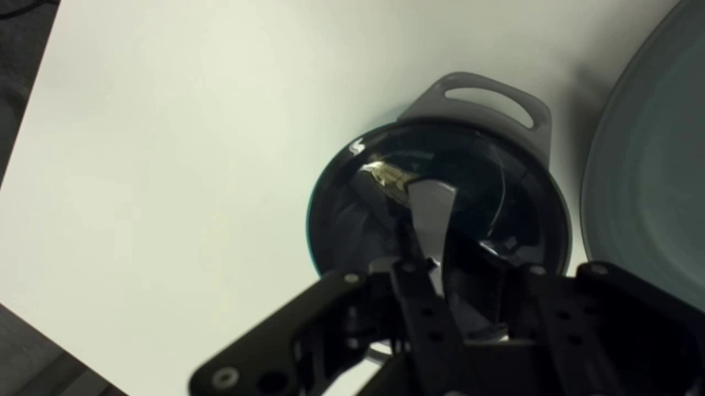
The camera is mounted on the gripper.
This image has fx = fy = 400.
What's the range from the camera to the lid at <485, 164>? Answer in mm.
164 mm

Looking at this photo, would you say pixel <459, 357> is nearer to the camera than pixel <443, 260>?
yes

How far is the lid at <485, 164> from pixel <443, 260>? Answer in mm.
43 mm

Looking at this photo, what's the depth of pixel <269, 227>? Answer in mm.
295 mm

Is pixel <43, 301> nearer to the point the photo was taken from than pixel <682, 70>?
no

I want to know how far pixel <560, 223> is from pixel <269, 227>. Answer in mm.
196 mm

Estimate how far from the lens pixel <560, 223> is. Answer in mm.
164 mm

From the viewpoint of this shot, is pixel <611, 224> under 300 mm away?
yes

